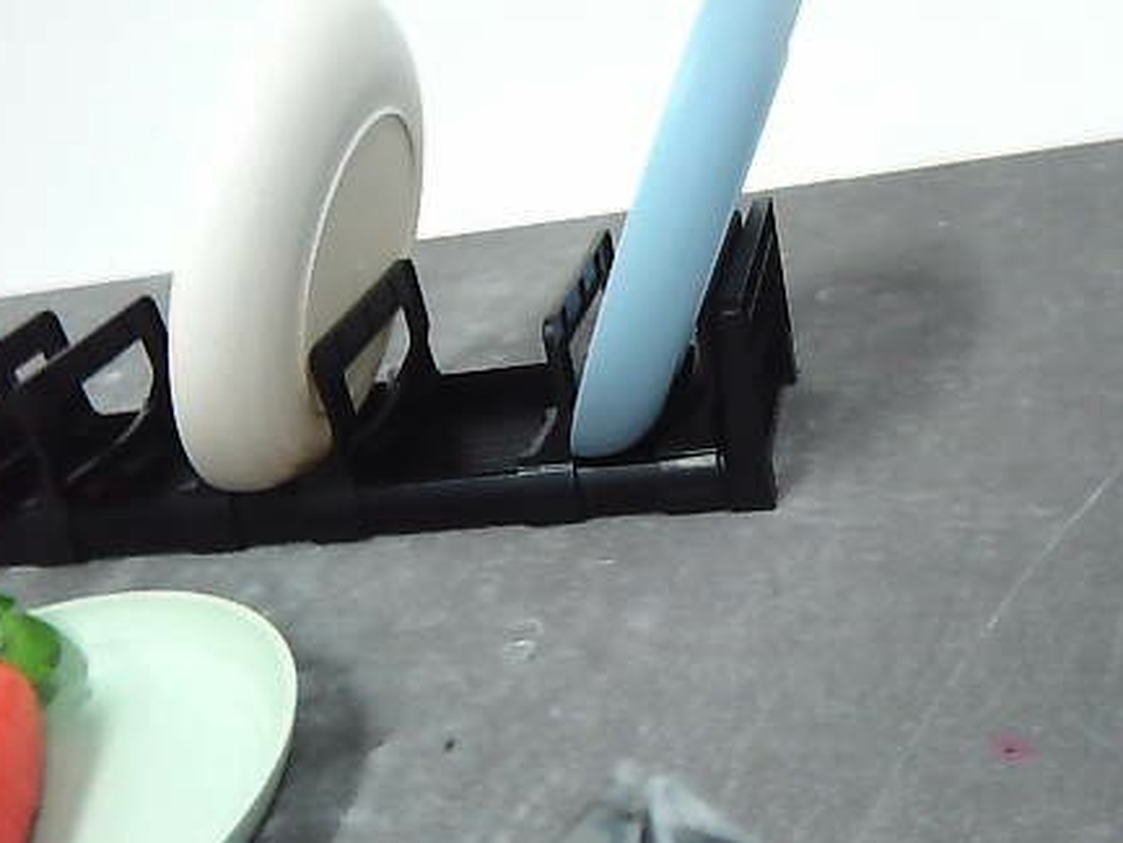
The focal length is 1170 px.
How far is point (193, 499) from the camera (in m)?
0.468
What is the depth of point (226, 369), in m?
0.397
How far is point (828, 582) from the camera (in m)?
0.375
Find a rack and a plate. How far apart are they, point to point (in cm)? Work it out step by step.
Rack: pixel (66, 483), depth ≈ 49.4 cm
Plate: pixel (722, 94), depth ≈ 33.5 cm
Gap across the image ≈ 28.3 cm
Depth gap = 49.4 − 33.5 = 15.9 cm
Straight-line distance = √(gap across the image² + depth gap²) = √(28.3² + 15.9²) = 32.5 cm
